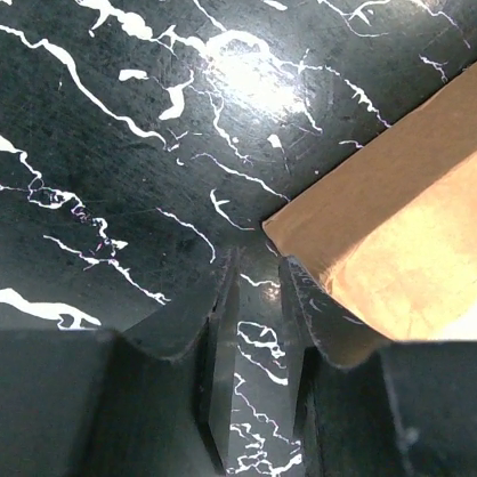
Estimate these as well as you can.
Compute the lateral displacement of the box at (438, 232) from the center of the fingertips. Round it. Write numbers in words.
Right by six centimetres.
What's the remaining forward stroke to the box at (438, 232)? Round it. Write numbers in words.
One centimetre.
